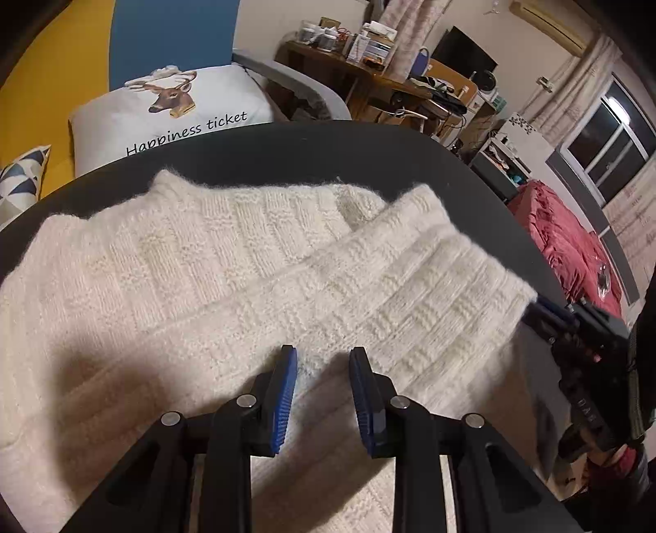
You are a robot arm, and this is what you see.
far object point (501,160) vs point (128,392) = point (501,160)
point (293,411)/point (423,326) closer to camera = point (293,411)
point (437,290) vs point (349,402) nearer = point (349,402)
